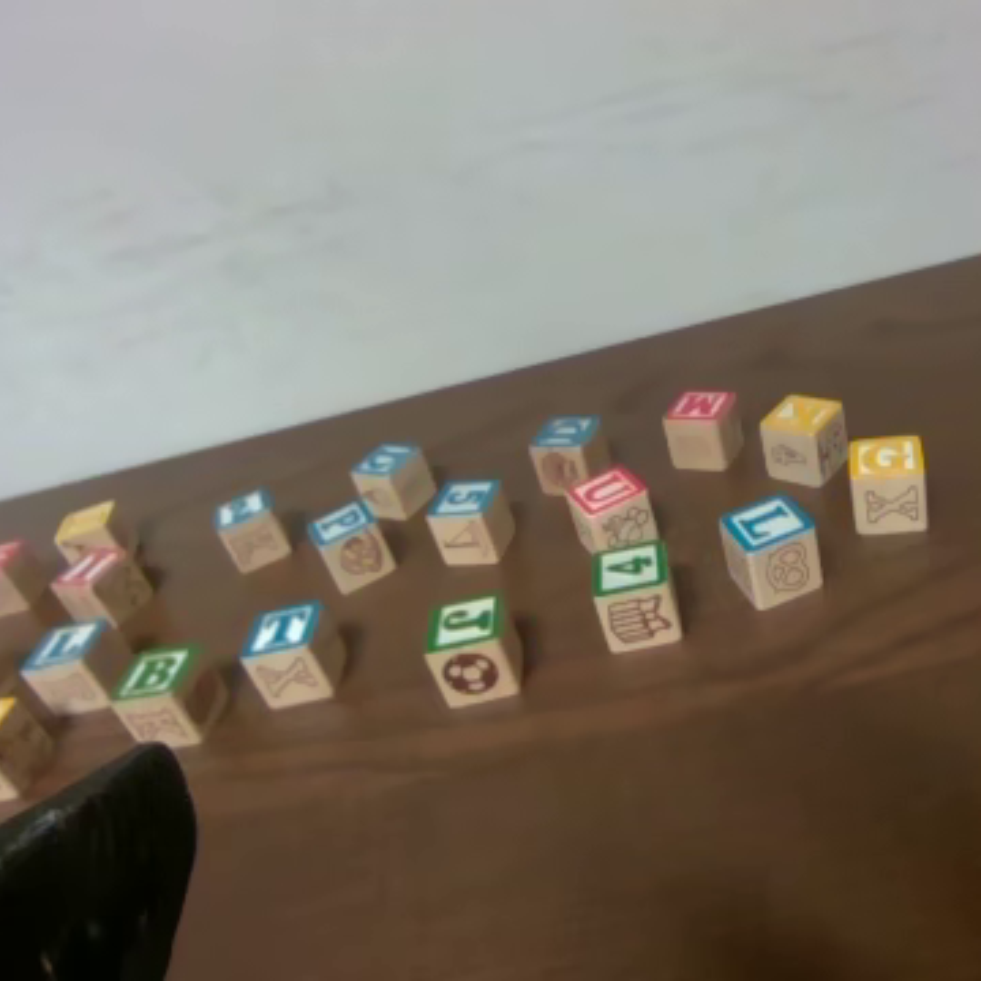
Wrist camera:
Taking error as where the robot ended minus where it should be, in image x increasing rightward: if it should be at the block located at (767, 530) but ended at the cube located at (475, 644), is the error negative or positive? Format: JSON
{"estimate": "negative"}
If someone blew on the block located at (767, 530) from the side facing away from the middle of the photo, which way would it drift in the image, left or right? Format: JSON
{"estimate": "left"}
